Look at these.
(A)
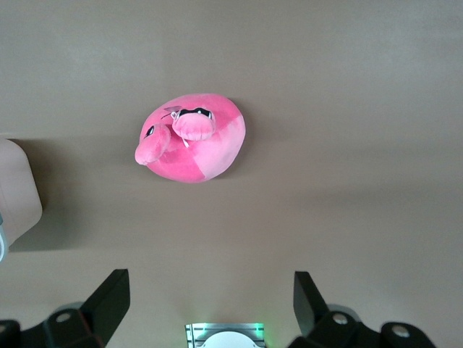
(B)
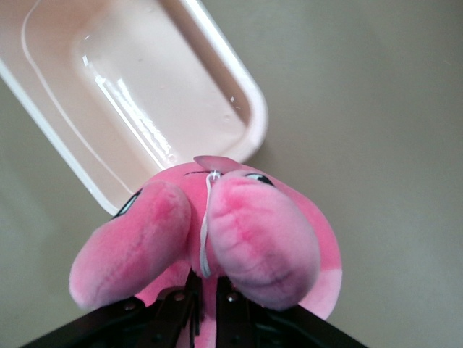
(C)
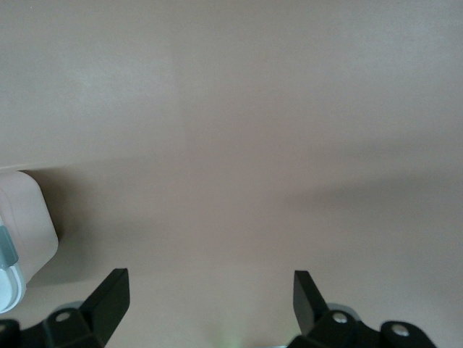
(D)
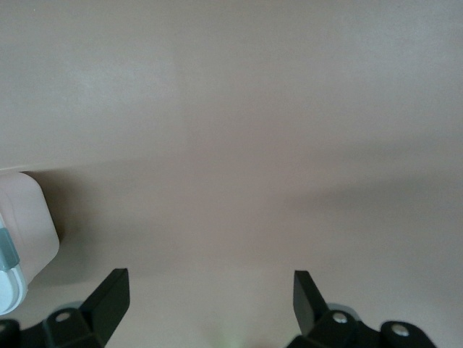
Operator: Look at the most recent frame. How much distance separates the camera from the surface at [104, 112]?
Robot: 0.518 metres
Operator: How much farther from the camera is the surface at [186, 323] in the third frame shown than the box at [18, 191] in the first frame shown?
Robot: 0.105 metres
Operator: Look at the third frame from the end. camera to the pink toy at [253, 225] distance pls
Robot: 0.108 metres
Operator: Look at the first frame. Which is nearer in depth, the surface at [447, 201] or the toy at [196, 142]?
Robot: The toy at [196, 142]
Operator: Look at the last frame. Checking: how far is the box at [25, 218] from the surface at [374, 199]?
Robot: 0.634 metres
